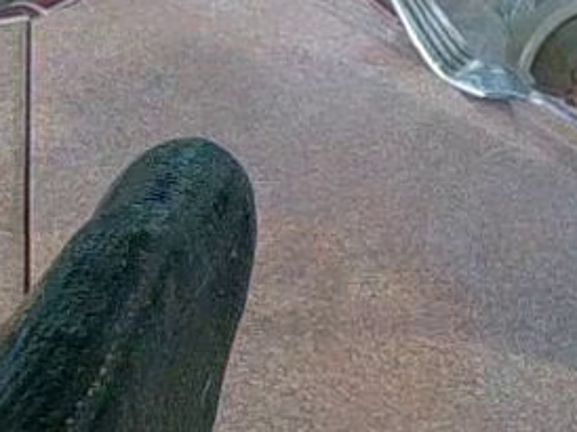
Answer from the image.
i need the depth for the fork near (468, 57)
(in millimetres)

263 millimetres

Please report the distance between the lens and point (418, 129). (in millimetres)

232 millimetres

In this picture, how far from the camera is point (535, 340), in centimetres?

18.8 centimetres

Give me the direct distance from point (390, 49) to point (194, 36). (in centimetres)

6.1 centimetres

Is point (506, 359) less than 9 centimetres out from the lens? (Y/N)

N

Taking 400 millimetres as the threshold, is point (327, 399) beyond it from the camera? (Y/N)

N

